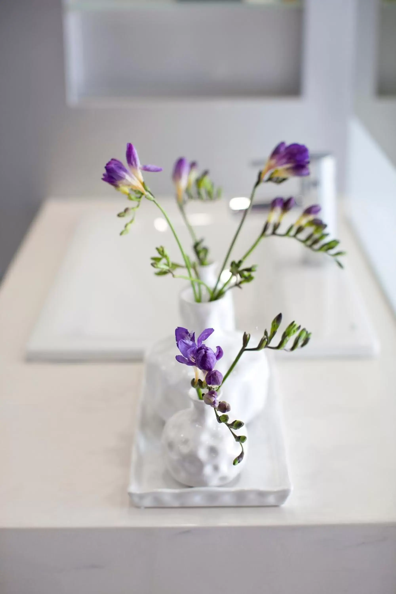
Let me check the distance from the purple freesia flower @ 128,174 to the green flower stem @ 254,246. I need it in millimeters.
148
Of the point at 344,305 and the small white vase @ 223,336, which has the smaller depth?
small white vase @ 223,336
For this image, determine the depth of the purple freesia flower @ 128,174. I need it in millimeters.
1049
What's the depth to the green flower stem @ 254,246, in millimeters?
1111
is the flower arrangement @ 207,190 nearer to camera compared to the dimpled white vase @ 201,446
no
what is distance between the point at 312,394 and the white rectangular tray @ 237,492
I need it in millimeters.
226
